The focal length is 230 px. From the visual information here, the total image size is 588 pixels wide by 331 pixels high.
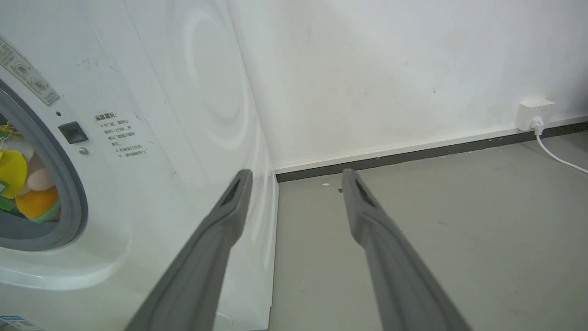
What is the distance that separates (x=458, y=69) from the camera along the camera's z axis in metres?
0.67

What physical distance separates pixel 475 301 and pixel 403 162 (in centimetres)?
48.8

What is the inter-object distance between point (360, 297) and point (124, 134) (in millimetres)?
529

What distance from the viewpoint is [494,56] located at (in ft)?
2.12

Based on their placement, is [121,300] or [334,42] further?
[334,42]

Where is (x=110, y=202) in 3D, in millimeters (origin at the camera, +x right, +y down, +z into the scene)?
(-235, 50, 286)

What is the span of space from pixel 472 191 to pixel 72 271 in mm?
971

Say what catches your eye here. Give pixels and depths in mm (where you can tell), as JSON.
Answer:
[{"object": "white cable", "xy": [560, 161]}, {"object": "white wall", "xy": [390, 69], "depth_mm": 663}, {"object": "socket", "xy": [533, 114], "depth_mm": 700}]

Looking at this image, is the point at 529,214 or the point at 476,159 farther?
the point at 476,159

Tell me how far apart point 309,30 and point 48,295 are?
32.11 inches

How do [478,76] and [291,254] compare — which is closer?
[291,254]

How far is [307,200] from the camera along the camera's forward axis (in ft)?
2.56

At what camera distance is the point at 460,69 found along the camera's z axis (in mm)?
666

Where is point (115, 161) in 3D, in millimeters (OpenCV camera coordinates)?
(-181, -3, 228)

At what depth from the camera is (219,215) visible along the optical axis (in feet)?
0.27

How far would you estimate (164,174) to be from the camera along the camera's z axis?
237 millimetres

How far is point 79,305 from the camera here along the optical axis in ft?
1.33

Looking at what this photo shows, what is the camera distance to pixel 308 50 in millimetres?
637
